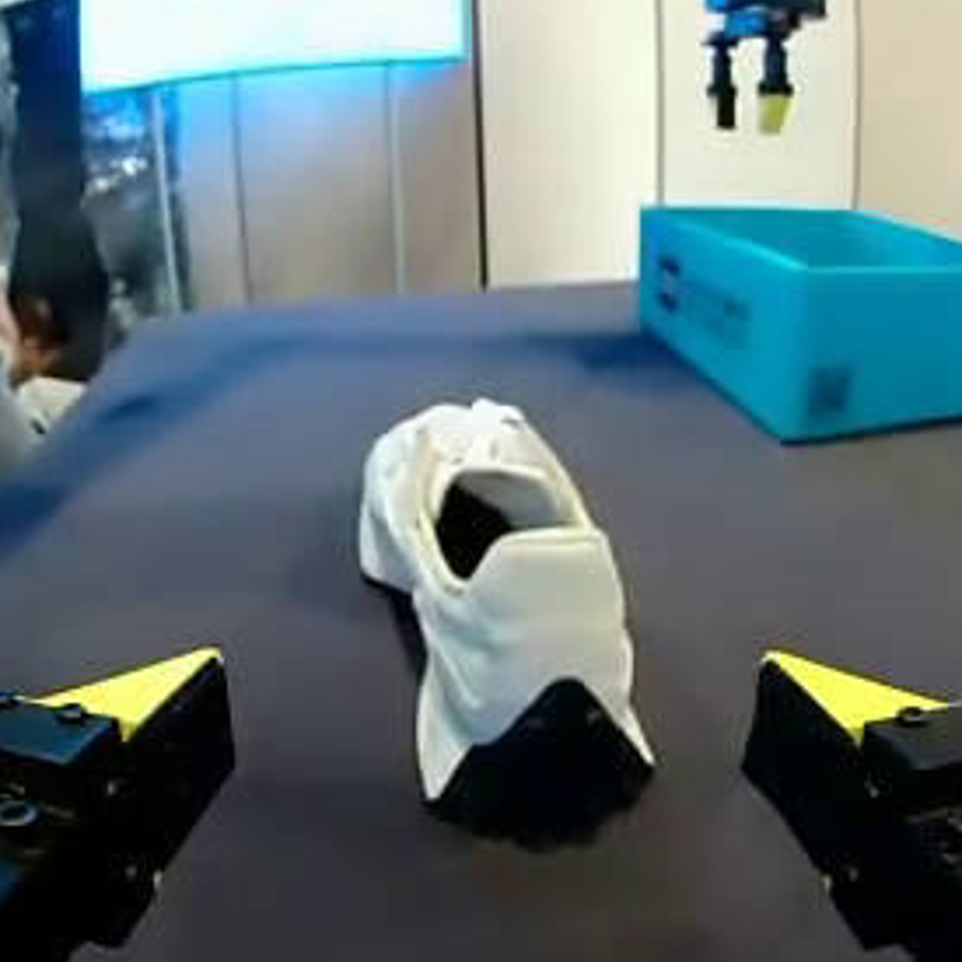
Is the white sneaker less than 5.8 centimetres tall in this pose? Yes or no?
no
